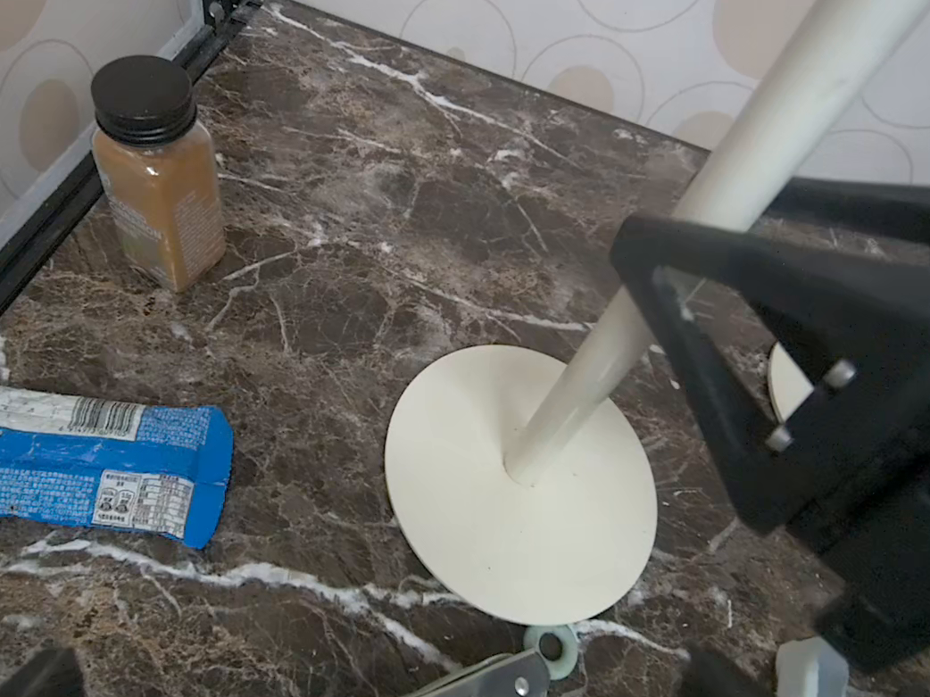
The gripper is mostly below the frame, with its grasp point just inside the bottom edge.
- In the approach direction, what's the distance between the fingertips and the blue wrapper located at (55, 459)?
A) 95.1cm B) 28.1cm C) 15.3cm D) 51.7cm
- C
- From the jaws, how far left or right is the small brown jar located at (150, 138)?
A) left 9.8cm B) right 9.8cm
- A
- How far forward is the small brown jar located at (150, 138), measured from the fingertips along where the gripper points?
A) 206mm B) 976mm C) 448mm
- A
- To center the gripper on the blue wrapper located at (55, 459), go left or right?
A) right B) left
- B
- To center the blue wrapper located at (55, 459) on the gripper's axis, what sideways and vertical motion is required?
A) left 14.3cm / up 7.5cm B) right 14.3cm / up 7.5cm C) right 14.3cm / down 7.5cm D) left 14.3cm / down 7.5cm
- D
